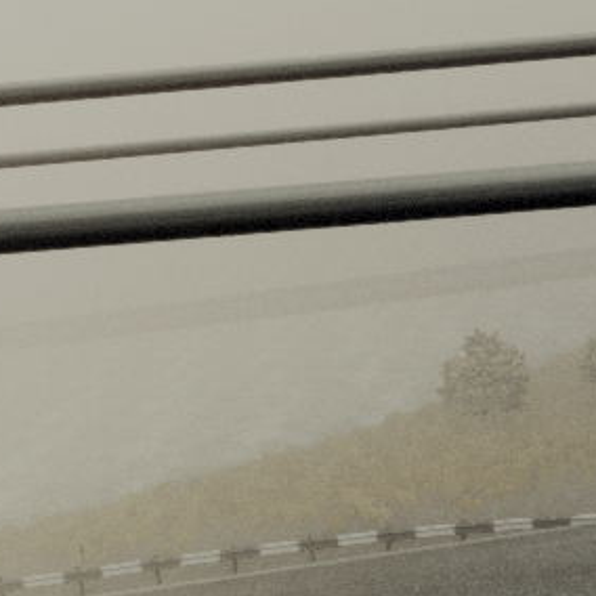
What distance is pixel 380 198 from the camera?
1143mm

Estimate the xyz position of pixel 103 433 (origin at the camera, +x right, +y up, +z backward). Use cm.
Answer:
(-871, -598, -2975)

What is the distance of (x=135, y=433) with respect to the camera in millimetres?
29278

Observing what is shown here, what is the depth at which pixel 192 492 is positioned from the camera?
72.9ft

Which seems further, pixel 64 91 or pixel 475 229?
pixel 475 229

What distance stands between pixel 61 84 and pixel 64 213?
1349mm

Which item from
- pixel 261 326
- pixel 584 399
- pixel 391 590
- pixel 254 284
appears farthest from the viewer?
pixel 254 284

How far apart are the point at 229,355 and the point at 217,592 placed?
22611 millimetres

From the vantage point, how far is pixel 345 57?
2315mm

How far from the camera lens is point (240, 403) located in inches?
1224

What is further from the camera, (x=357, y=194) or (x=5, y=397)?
(x=5, y=397)

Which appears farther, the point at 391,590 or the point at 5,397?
the point at 5,397

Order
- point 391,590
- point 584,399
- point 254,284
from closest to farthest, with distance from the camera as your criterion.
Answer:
point 391,590
point 584,399
point 254,284

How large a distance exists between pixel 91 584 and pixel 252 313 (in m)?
28.7

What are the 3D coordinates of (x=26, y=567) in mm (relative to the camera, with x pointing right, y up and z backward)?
(-7837, -7704, -19161)

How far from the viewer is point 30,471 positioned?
26818mm

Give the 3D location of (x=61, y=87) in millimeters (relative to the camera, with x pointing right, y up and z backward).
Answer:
(-820, 732, -2269)

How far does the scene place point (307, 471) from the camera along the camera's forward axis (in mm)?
22568
